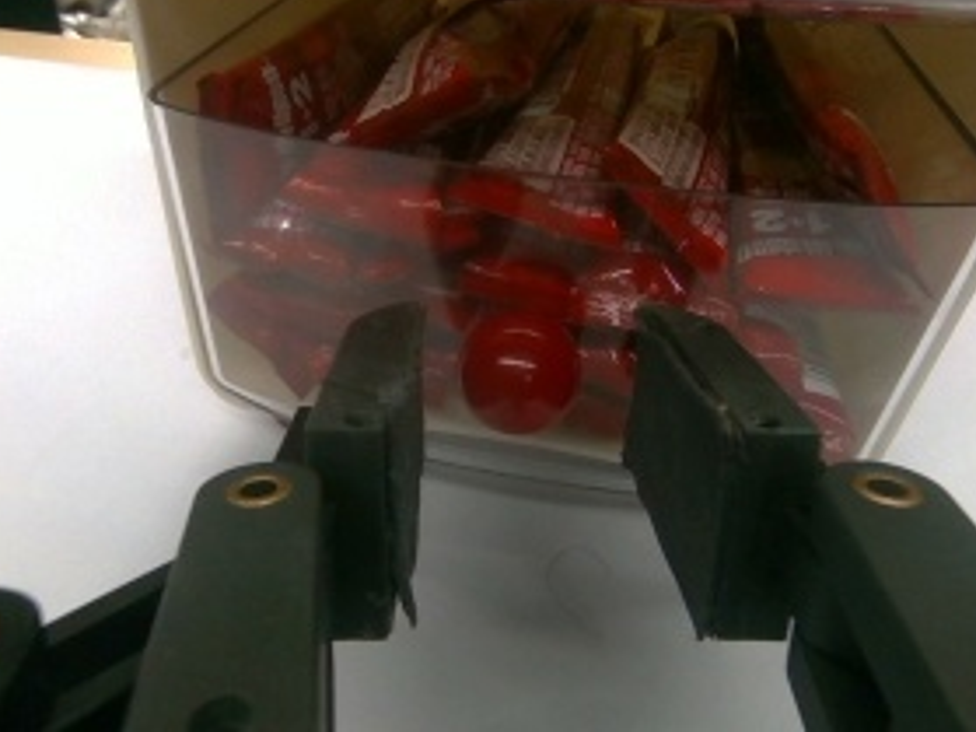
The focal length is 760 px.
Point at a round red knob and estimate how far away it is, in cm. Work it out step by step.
Pixel: (519, 373)
Opposite edges: (519, 313), (519, 432)
Size in pixels = 432 - 313 = 119 px
Actual size ≈ 1.6 cm
Depth = focal length * actual size / size in pixels = 760 * 1.6 / 119 = 10.2 cm
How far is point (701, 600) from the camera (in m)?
0.078
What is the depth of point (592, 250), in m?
0.118
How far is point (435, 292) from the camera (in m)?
0.124
